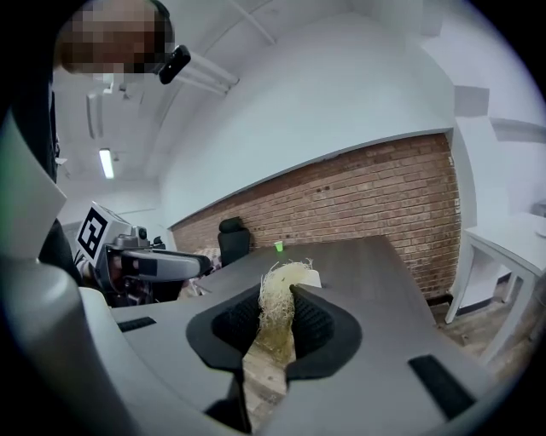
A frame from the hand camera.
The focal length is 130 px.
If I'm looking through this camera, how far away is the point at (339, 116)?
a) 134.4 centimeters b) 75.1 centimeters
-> b)
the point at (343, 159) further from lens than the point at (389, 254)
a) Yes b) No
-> a)
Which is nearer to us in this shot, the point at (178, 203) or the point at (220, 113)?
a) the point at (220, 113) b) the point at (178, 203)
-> a)
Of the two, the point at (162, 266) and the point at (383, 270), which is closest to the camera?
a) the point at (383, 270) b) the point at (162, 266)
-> b)
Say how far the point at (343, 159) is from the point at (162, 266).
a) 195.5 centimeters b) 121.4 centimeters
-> b)
